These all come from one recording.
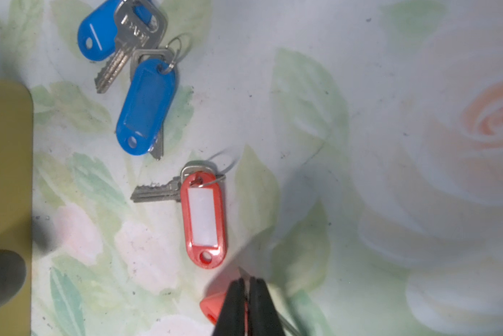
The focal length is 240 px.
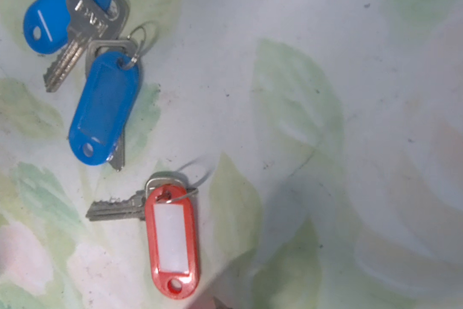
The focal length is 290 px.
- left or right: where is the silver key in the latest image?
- left
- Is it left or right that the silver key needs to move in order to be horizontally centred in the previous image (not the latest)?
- right
